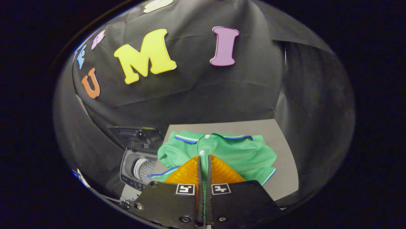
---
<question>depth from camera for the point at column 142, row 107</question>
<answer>The camera sees the point at column 142, row 107 at a depth of 65.5 cm.</answer>
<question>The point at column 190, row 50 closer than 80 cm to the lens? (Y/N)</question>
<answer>Y.</answer>
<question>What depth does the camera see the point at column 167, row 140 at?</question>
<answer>The z-distance from the camera to the point at column 167, row 140 is 31.0 cm.</answer>
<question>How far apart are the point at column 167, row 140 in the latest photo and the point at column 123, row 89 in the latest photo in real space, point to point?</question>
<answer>The real-world distance between the point at column 167, row 140 in the latest photo and the point at column 123, row 89 in the latest photo is approximately 58.6 cm.</answer>
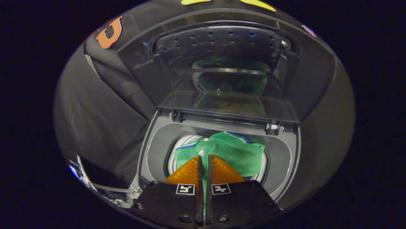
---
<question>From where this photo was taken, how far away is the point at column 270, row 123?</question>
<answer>The camera depth at the point at column 270, row 123 is 17.6 cm.</answer>
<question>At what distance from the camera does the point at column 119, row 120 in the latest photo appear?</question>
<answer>The camera depth at the point at column 119, row 120 in the latest photo is 67.2 cm.</answer>
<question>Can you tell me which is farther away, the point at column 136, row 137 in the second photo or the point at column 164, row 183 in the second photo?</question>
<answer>Looking at the point at column 136, row 137 in the second photo and the point at column 164, row 183 in the second photo, the one further back is the point at column 136, row 137 in the second photo.</answer>
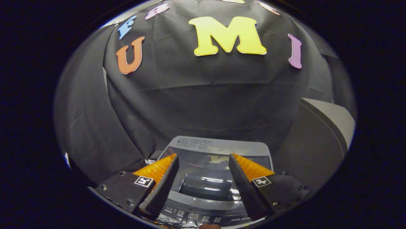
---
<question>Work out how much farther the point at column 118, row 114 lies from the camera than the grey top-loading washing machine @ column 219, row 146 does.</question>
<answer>Relative to the camera, the point at column 118, row 114 is deeper than the grey top-loading washing machine @ column 219, row 146 by 35.5 cm.</answer>
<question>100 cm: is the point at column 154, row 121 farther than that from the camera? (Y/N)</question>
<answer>N.</answer>
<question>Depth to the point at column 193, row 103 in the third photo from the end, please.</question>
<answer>The depth of the point at column 193, row 103 in the third photo from the end is 67.6 cm.</answer>
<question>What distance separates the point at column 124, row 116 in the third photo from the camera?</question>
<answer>The distance from the camera to the point at column 124, row 116 in the third photo is 71.4 cm.</answer>
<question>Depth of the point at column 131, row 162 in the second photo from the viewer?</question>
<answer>The z-distance from the camera to the point at column 131, row 162 in the second photo is 80.3 cm.</answer>
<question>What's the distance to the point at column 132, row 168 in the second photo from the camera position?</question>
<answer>Along the camera's viewing axis, the point at column 132, row 168 in the second photo is 78.6 cm out.</answer>
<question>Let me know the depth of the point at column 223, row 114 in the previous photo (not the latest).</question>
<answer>The point at column 223, row 114 in the previous photo (not the latest) appears at a camera distance of 20.8 cm.</answer>
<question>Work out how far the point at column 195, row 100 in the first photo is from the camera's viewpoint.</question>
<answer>The camera is separated from the point at column 195, row 100 in the first photo by 65.9 cm.</answer>
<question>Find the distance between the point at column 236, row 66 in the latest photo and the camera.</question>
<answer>Along the camera's viewing axis, the point at column 236, row 66 in the latest photo is 43.4 cm out.</answer>
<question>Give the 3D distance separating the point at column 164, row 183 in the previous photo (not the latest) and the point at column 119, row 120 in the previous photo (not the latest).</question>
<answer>The distance separating the point at column 164, row 183 in the previous photo (not the latest) and the point at column 119, row 120 in the previous photo (not the latest) is roughly 96.1 cm.</answer>
